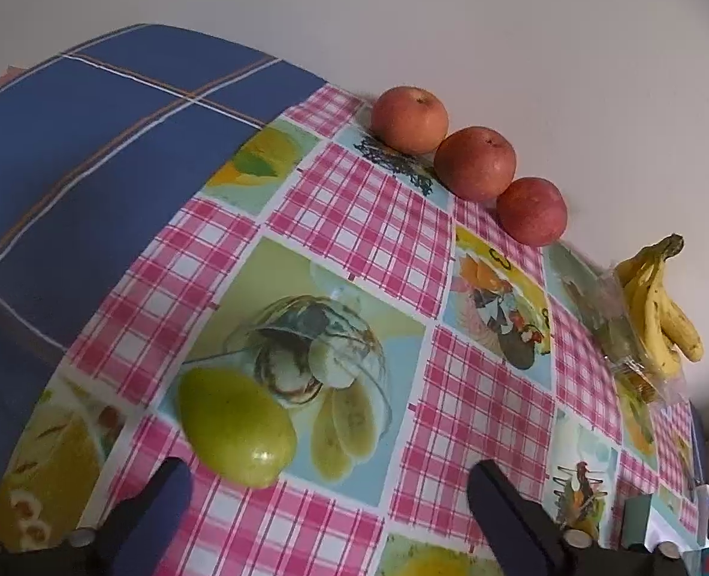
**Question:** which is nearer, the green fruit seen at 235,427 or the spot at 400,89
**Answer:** The green fruit seen at 235,427 is nearer.

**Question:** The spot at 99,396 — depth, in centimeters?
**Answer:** Approximately 12.4cm.

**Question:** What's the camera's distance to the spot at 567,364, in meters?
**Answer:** Around 0.279m.

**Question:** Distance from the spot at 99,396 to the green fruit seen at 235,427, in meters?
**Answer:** approx 0.067m

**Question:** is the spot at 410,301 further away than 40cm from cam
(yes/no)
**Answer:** no

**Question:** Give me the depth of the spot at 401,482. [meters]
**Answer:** The spot at 401,482 sits about 0.164m away.

